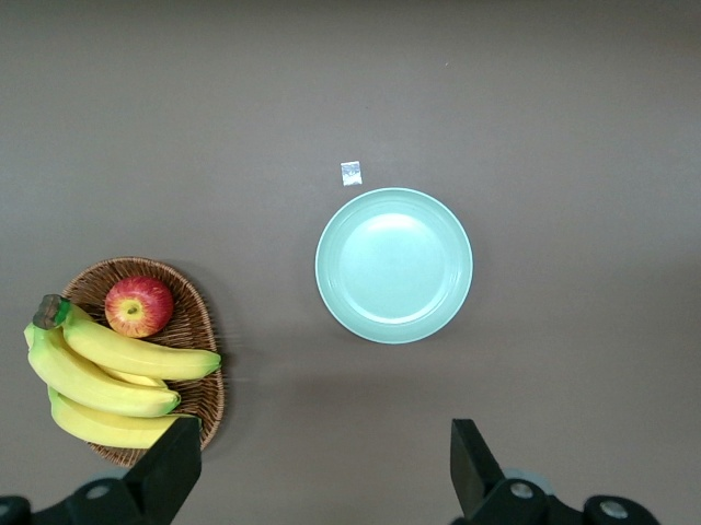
Give me the range from the camera to pixel (x=662, y=241). (in m) Digits only.

0.552

Give me the range from the camera to pixel (x=495, y=488). (in m) Digits only.

0.109

Give me the range from the camera to pixel (x=479, y=56). (in m) Digits only.

0.540

Give me the range from the camera to pixel (x=306, y=343). (in m) Digits only.

0.565

Give me the range from the camera to pixel (x=213, y=302). (in m) Digits only.

0.563

Give me the range from the camera to pixel (x=100, y=185). (in m) Digits only.

0.555

Depth estimate for pixel (x=228, y=453), please. (in m) Digits only.

0.576

How far apart are pixel (x=100, y=185) and pixel (x=479, y=56) in real space, point to point (m)? Digits only.

0.521

